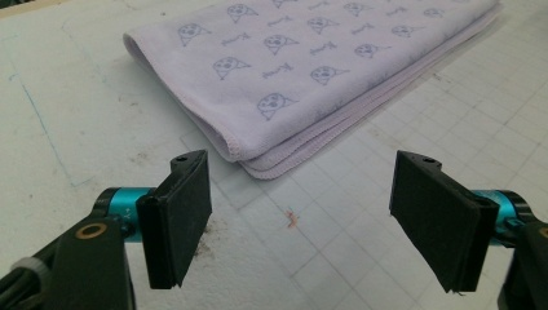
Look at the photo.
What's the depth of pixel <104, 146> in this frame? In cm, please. Approximately 19.1 cm.
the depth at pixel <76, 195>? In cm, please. Estimated at 16.8 cm.
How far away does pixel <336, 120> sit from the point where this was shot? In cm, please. About 21.2 cm from the camera.
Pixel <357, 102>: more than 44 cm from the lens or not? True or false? False.
